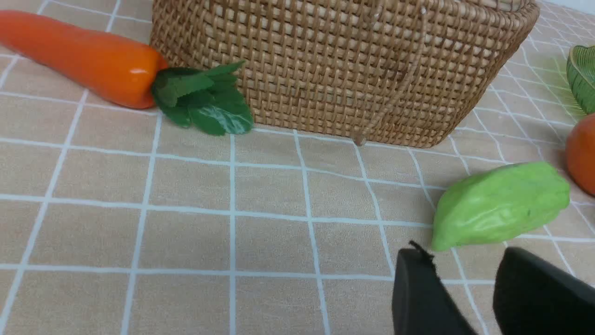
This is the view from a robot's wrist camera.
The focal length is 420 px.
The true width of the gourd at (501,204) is 4.6 cm.
